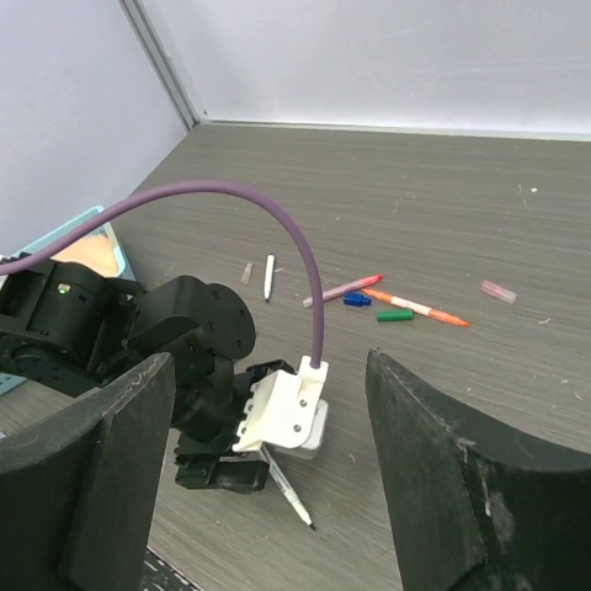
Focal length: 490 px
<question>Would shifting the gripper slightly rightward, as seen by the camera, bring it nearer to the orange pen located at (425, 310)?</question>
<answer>Yes</answer>
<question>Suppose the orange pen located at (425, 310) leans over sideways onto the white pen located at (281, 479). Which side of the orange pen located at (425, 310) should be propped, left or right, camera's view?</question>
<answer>Left</answer>
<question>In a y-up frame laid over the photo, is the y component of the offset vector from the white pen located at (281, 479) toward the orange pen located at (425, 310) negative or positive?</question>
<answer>Positive</answer>
